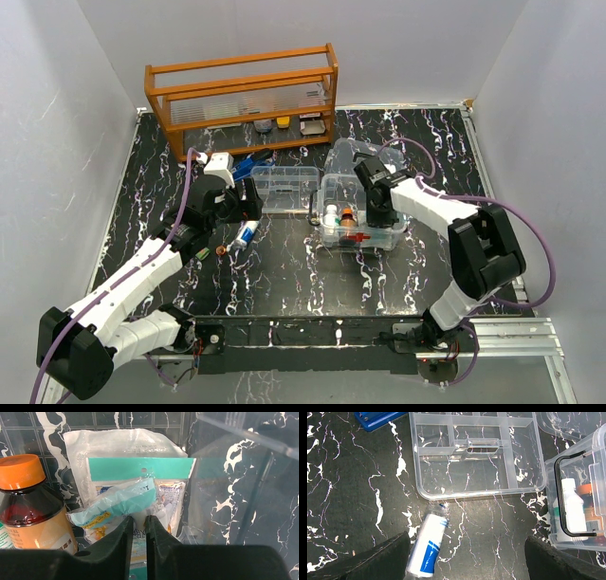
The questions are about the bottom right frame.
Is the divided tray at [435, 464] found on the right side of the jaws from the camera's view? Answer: nope
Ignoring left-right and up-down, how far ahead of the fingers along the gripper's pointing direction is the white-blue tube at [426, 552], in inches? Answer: 1.9 in
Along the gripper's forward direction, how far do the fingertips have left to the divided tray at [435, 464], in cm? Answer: 17.3 cm
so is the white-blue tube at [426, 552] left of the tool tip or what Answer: yep
